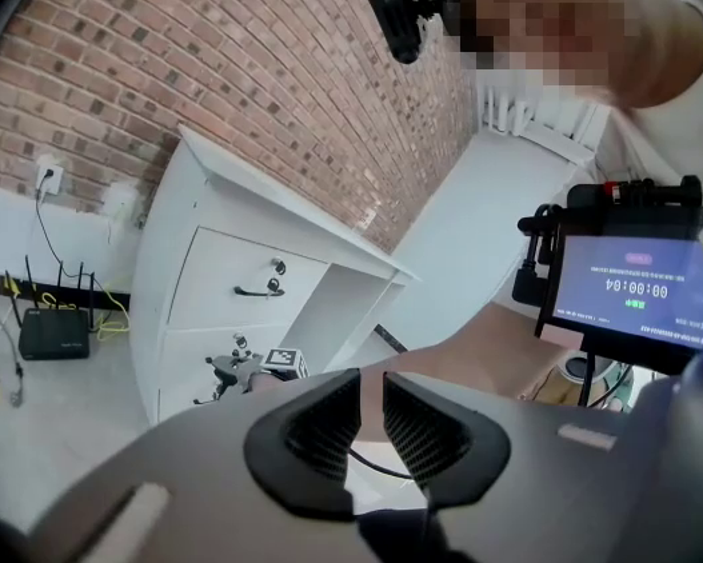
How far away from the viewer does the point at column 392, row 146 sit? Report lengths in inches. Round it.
approximately 45 in
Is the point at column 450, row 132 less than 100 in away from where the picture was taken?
yes
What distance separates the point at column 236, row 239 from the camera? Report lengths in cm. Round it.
approximately 29 cm
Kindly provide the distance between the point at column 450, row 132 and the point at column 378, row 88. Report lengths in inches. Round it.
approximately 41 in
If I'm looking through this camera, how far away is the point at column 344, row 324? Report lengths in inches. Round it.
approximately 42 in
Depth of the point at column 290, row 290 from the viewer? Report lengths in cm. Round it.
approximately 46 cm
